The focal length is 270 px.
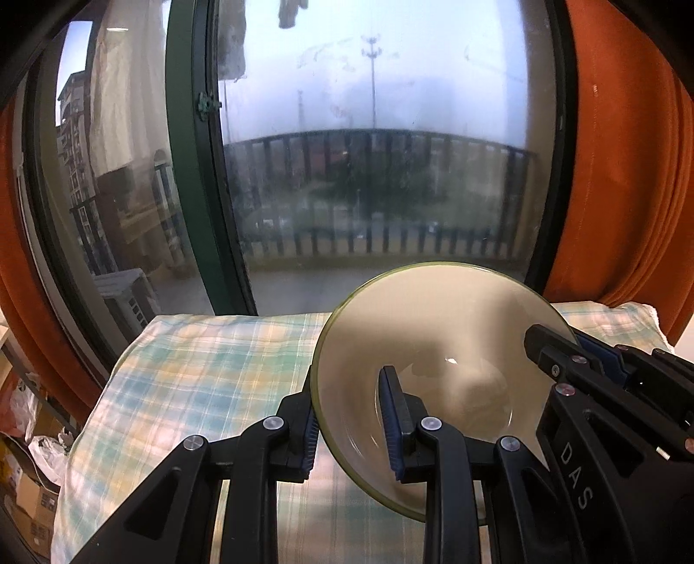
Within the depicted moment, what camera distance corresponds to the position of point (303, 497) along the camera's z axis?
20.0 cm

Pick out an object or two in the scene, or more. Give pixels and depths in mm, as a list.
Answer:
- plaid tablecloth [208,369]: 326 mm
- large beige bowl [438,347]: 151 mm

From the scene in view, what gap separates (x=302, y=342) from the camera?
0.37m

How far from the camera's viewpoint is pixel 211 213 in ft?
1.46

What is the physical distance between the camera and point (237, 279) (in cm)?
57.4

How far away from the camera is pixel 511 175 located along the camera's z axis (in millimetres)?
435

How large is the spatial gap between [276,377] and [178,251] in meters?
0.56

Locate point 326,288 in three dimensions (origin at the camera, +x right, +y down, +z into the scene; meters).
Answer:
(-0.055, -0.033, 0.627)

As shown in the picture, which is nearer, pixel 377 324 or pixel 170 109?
pixel 377 324

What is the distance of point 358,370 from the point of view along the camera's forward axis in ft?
0.41

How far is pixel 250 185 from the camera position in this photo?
47.4 cm

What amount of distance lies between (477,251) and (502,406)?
0.50 m

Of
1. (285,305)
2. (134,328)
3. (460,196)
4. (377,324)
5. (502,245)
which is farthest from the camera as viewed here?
(134,328)

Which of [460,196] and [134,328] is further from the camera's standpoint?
[134,328]

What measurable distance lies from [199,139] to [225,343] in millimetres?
363

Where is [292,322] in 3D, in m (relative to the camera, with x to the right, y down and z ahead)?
(-0.087, 0.030, 0.400)

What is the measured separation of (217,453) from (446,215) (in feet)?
1.80

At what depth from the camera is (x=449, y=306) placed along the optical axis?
0.471 feet
